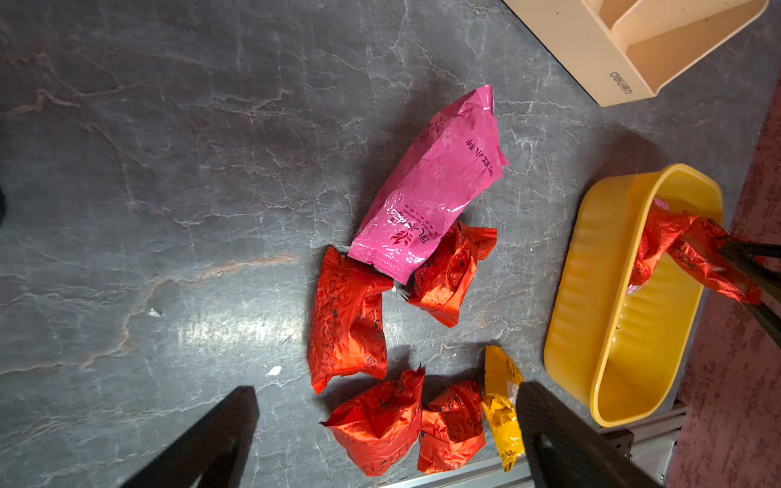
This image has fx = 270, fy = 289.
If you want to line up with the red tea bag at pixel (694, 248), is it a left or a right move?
Right, I think.
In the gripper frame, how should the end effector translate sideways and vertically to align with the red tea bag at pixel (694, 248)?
Go 0.265 m right and 0.023 m down.
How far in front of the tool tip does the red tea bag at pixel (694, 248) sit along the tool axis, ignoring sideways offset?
It's 0.145 m.
